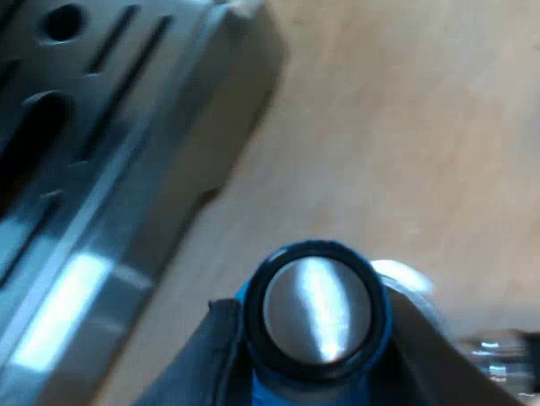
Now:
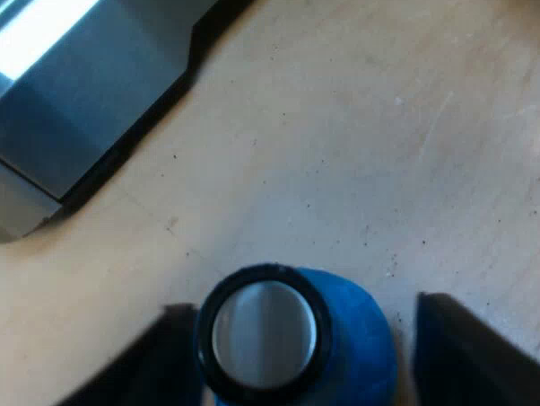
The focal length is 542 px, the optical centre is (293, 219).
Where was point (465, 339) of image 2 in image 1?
on the gripper
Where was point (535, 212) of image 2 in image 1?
out of view
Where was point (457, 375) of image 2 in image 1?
on the gripper
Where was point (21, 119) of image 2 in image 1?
out of view
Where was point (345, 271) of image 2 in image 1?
out of view
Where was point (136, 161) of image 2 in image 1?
out of view
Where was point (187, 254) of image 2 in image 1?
out of view
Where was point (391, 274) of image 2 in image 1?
out of view
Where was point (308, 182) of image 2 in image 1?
out of view
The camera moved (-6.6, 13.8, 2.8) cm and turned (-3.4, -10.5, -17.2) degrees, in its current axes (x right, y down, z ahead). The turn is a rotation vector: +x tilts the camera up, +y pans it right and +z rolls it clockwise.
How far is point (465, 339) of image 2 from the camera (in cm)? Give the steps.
Same point in image 1: it moves with the camera, so can't triangulate
Depth by eye ≈ 9.3 cm
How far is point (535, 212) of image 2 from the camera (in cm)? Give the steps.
Same point in image 1: out of view, so can't triangulate
Depth by eye ≈ 16.4 cm
